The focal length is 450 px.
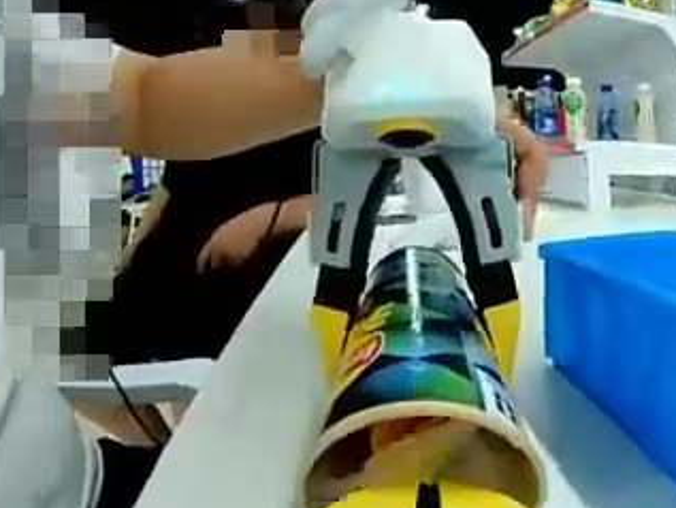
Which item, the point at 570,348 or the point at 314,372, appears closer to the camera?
the point at 570,348

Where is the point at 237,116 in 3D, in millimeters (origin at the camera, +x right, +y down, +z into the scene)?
(-83, -108, 342)

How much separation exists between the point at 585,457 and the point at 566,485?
21 mm

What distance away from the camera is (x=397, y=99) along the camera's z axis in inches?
6.27

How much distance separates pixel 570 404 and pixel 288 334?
22.2 centimetres

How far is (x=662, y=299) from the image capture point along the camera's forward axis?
124mm

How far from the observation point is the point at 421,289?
0.185m

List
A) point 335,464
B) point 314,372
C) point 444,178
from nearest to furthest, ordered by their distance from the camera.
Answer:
point 335,464, point 444,178, point 314,372

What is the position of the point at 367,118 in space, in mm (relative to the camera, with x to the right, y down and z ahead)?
(10, -51, 166)

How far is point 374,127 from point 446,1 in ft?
16.134

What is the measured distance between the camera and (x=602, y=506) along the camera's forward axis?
123 mm

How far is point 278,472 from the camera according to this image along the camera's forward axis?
180mm

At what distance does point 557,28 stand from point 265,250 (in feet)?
3.147

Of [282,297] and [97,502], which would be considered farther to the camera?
[282,297]

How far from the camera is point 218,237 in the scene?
920 mm

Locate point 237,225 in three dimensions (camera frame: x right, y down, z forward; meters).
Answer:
(-0.211, -0.059, 0.925)

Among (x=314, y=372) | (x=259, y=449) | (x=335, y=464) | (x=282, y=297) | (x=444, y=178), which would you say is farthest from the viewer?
(x=282, y=297)

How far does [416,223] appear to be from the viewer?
0.944 meters

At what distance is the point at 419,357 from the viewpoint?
0.120m

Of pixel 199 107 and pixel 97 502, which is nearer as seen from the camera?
pixel 97 502

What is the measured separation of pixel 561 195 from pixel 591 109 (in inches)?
17.21

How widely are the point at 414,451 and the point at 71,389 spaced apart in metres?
0.475

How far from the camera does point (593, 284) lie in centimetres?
17.7
